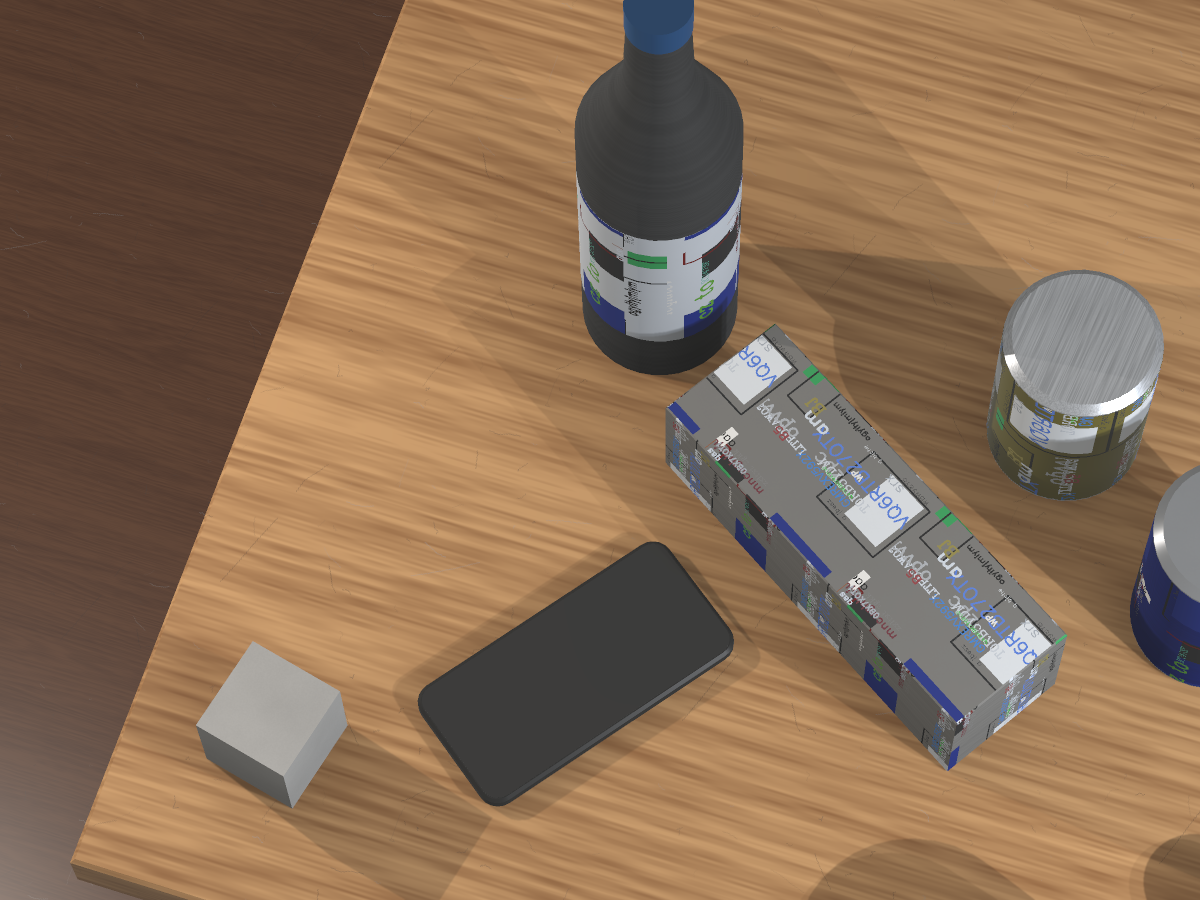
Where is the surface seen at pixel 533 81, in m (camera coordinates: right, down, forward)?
(-0.033, -0.185, 2.055)

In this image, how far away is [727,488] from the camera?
1.912 m

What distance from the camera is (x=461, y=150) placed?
2041 mm

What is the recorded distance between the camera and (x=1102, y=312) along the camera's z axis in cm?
188.0

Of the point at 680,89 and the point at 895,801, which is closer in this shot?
the point at 680,89

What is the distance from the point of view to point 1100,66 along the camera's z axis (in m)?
2.053

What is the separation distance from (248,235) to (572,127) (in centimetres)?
70.3

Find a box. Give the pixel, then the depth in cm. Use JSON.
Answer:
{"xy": [862, 546], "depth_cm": 188.2}

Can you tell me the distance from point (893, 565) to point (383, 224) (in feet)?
1.074

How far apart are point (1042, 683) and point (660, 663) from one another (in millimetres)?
179

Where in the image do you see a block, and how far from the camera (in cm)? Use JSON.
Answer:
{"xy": [272, 724], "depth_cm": 187.4}

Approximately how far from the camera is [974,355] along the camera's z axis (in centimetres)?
199.3

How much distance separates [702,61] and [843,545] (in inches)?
11.92

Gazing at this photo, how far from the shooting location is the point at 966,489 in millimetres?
1965

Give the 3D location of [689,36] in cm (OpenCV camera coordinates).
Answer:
(3.8, -17.6, 174.0)

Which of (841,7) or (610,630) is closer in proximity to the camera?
(610,630)

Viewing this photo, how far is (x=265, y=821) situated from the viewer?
1.906m

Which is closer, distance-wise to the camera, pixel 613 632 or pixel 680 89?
pixel 680 89

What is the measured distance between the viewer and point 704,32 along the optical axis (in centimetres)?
206.5
